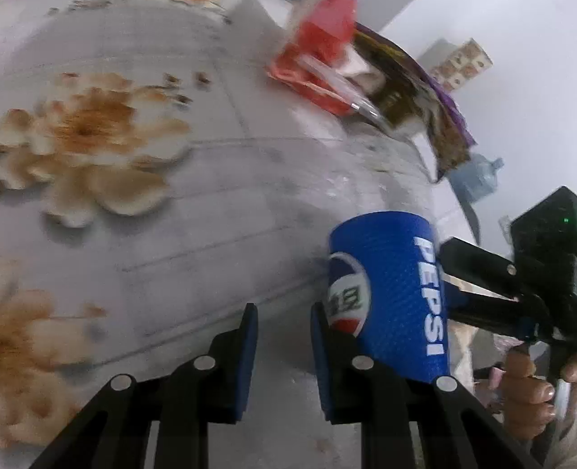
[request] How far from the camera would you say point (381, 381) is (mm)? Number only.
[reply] 66
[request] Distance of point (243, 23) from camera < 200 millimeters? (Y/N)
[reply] N
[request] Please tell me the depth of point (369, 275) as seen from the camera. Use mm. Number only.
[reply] 118
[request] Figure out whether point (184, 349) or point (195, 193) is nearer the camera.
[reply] point (184, 349)
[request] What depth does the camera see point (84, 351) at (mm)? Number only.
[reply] 83
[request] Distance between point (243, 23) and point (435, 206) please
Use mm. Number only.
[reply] 316
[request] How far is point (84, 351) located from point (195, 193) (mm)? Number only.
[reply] 97
